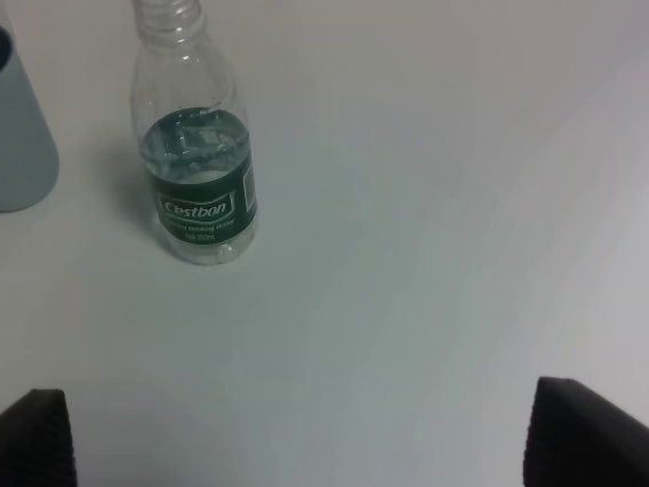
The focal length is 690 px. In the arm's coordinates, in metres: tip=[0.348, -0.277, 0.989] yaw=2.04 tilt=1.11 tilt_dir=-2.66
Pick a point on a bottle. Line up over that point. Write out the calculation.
Bottle: pixel (197, 159)
Going straight down, the gripper lands: below the image
Error right in the image ≈ -0.043 m
Error up in the image ≈ 0.219 m
Image right, in the arm's axes = (cos(yaw), sin(yaw)) = (cos(2.04), sin(2.04)) = (-0.452, 0.892)
Image up, in the arm's axes = (-sin(yaw), cos(yaw)) = (-0.892, -0.452)
Move = error right × image right + error up × image up = -0.043 × (-0.452, 0.892) + 0.219 × (-0.892, -0.452) = (-0.176, -0.137) m
New position = tip + move = (0.348, -0.277) + (-0.176, -0.137) = (0.172, -0.414) m
Length of the move = √((-0.176)² + (-0.137)²) = 0.223 m
Lined up before moving (within 0.02 m)? 0.223 ≥ 0.02, so no
